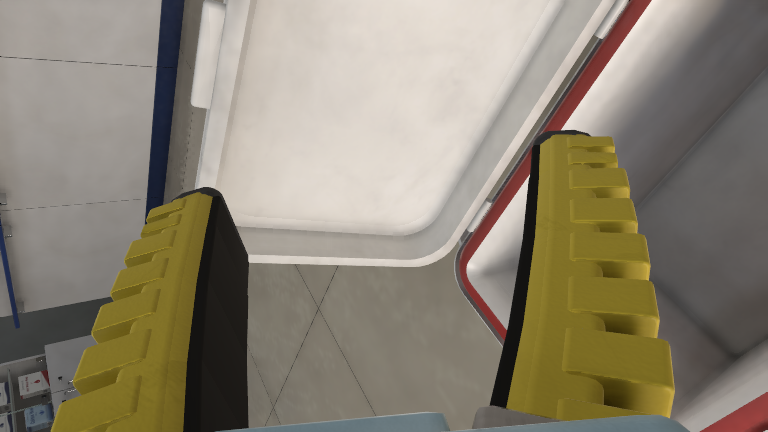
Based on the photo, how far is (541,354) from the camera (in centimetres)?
6.8

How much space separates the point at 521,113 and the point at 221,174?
0.841ft

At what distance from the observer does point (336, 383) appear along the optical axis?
52.92 inches

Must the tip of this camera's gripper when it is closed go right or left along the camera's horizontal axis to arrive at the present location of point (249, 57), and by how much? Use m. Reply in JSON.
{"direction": "left", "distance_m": 0.093}

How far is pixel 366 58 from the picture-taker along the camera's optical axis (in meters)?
0.363

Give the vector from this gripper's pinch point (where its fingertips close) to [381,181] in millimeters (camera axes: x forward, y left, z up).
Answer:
(317, 1, 31)

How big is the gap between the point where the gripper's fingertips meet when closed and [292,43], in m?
0.240

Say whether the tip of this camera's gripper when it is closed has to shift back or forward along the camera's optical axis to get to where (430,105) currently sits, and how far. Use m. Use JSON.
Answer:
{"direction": "forward", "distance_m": 0.270}

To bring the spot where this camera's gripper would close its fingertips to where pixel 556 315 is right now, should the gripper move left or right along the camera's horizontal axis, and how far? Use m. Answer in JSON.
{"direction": "right", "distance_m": 0.028}

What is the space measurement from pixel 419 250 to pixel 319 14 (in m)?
0.259

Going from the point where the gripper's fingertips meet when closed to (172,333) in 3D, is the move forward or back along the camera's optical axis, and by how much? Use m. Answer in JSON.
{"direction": "back", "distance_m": 0.052}

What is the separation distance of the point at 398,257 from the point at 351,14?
242 mm

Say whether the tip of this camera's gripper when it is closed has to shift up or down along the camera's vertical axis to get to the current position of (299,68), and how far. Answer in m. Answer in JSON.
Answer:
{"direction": "up", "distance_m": 0.106}

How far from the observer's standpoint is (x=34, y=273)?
2611 millimetres

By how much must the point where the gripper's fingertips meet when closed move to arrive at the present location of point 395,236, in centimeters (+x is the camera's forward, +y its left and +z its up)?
(37.3, -1.4, -2.4)

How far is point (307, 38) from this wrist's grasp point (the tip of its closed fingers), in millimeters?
240

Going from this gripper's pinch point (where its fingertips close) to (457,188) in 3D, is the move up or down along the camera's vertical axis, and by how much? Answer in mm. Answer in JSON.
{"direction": "up", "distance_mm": 25}

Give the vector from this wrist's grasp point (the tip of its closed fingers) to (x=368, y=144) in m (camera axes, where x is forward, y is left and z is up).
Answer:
(0.281, 0.012, 0.060)

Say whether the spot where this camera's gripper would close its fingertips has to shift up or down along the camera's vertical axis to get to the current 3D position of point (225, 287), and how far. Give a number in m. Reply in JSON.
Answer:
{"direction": "down", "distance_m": 0.019}

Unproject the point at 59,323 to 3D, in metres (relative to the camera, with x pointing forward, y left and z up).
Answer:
(4.137, 2.786, -0.923)
